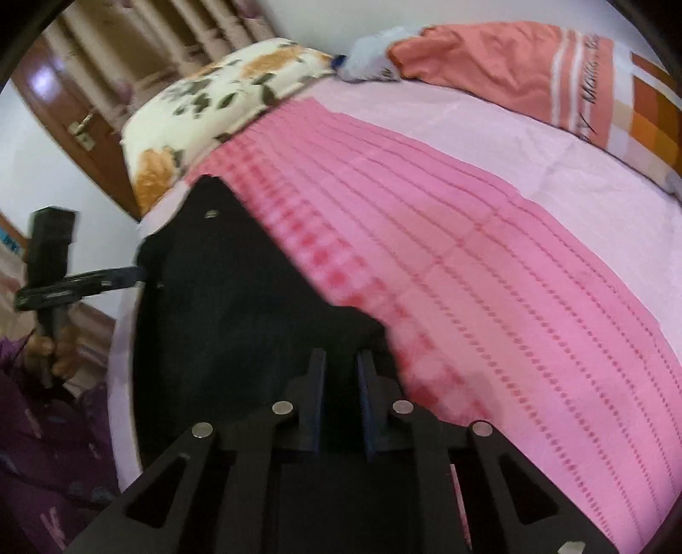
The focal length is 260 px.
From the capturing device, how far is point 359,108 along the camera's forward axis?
317 millimetres

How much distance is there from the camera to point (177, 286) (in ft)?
0.686

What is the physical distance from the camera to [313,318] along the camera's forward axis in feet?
0.459

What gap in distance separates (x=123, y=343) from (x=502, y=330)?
1.342 ft

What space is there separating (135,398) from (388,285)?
24.2 centimetres

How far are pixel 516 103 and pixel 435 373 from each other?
0.295 meters

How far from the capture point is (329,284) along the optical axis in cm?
18.0

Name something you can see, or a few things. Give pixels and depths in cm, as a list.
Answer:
- floral pillow (222, 98): 43.7 cm

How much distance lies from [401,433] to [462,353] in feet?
0.244

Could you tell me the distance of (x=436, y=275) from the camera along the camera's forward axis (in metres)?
0.153

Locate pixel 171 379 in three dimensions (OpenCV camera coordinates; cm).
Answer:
(-13.8, 7.5, 17.4)

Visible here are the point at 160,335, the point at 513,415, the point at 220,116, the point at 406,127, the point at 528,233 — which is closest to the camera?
the point at 513,415

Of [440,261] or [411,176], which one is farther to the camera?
[411,176]

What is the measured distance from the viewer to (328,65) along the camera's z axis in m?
0.430

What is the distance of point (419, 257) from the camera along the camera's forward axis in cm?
16.3

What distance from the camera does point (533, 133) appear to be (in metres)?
0.173

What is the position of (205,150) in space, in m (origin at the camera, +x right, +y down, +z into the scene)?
(-0.301, -0.309, 0.474)

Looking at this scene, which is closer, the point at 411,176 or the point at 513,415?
the point at 513,415
